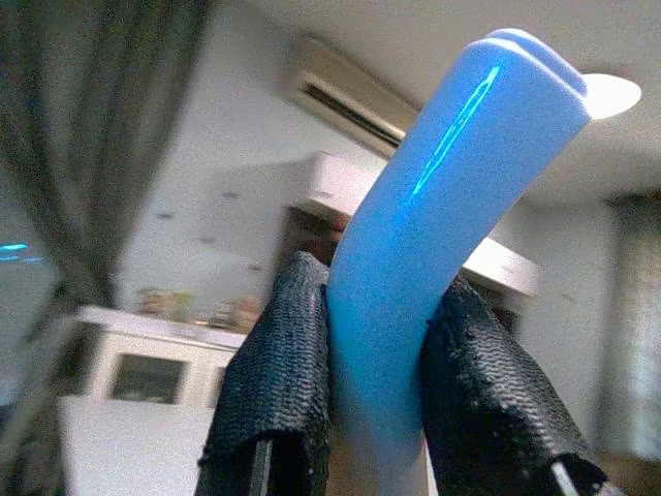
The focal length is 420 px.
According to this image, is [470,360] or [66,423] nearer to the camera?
[470,360]

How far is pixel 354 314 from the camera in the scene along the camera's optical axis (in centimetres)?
7.3

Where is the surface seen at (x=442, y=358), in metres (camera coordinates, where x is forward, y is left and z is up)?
(0.067, -0.018, -0.018)

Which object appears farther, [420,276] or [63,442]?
[63,442]

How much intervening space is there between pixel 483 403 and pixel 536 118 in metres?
0.046

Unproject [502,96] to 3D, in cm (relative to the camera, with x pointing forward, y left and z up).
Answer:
(6.8, -2.8, 2.4)

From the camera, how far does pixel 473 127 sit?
2.70 inches

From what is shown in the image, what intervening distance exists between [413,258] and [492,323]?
17 mm

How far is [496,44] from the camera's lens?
2.72 inches

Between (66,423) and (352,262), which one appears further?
(66,423)

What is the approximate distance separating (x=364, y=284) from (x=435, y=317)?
0.046 feet

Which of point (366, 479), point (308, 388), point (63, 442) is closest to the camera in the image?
point (308, 388)

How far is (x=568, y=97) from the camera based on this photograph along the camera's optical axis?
0.069m

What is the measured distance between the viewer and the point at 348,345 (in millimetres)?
73

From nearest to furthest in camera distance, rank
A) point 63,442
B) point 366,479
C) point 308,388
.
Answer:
point 308,388
point 366,479
point 63,442

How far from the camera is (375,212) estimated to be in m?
0.074

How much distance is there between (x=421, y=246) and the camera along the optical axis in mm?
70

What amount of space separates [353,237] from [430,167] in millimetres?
18

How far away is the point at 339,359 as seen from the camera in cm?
7.4

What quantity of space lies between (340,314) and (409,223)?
2.0cm

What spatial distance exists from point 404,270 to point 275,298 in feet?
0.078

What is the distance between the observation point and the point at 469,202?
70 millimetres

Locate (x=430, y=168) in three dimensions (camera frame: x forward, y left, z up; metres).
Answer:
(0.070, -0.017, 0.013)
